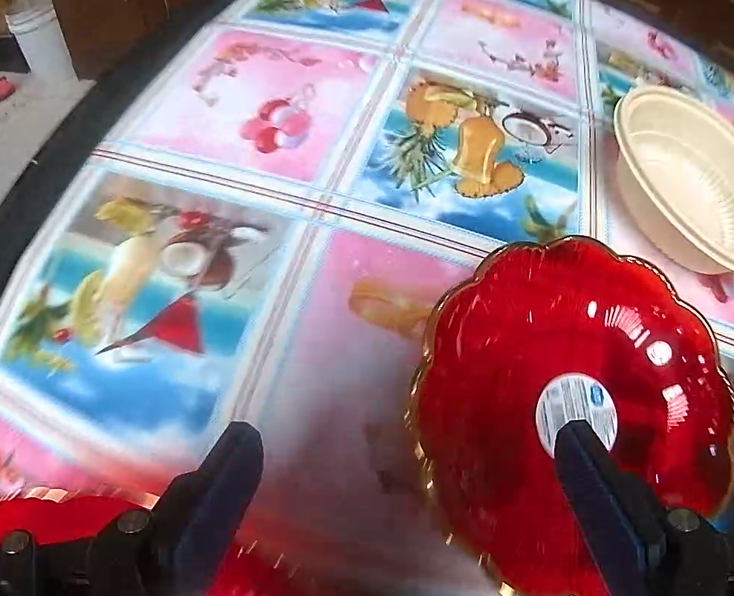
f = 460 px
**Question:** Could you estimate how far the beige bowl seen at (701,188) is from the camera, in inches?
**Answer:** 10.2 in

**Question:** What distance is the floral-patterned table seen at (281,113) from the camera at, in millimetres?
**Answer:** 253 mm

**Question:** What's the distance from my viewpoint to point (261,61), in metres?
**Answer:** 0.276 m

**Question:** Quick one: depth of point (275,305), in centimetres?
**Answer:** 20.0 cm

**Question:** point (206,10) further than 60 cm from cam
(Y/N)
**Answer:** N

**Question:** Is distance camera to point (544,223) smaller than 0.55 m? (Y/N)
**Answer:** Y

